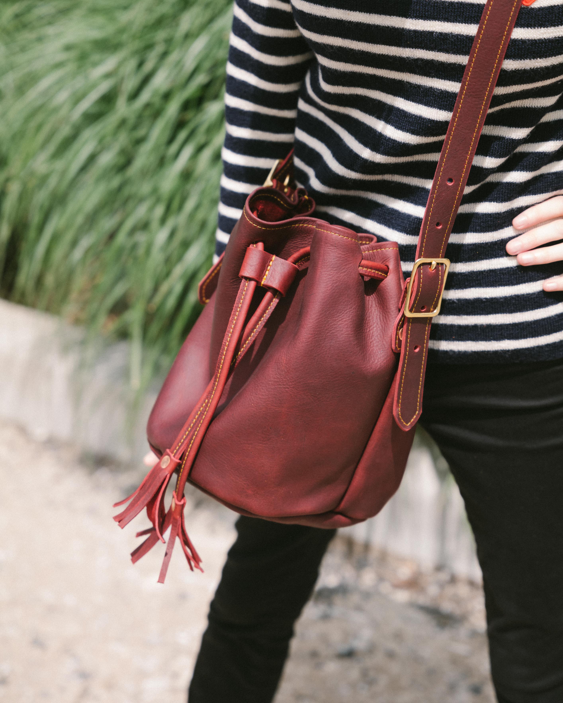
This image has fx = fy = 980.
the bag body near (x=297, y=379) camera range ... 75.6 cm
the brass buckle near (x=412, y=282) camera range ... 73.4 cm
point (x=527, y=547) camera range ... 79.9 cm
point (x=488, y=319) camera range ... 76.6 cm
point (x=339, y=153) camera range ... 76.6 cm
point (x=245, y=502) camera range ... 78.6 cm
